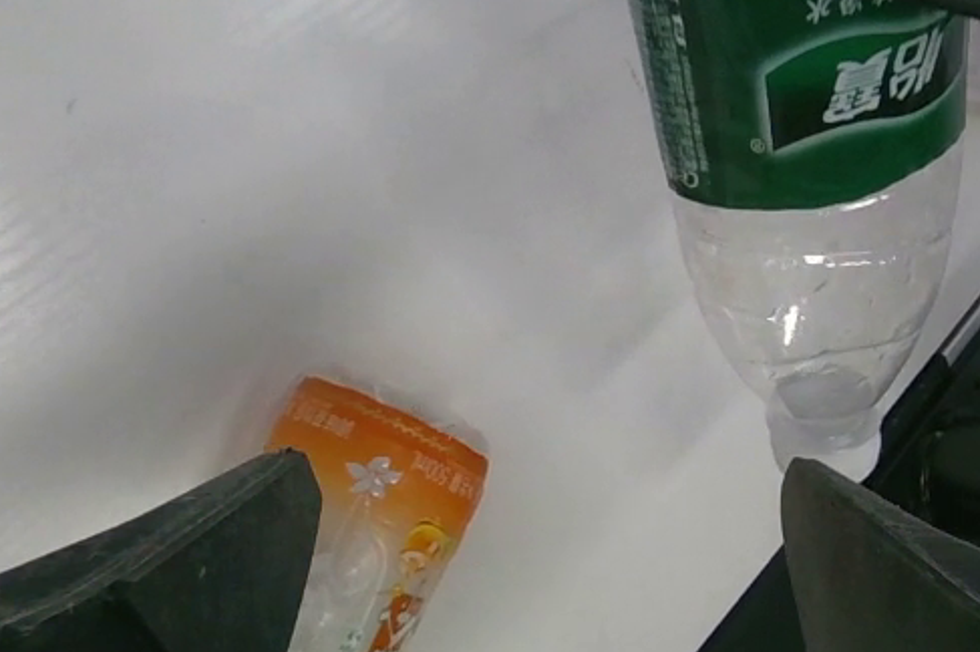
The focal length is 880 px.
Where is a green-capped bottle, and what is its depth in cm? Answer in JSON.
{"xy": [801, 67], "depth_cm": 16.3}
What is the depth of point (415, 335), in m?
0.307
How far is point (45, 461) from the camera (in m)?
0.247
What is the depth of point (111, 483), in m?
0.256
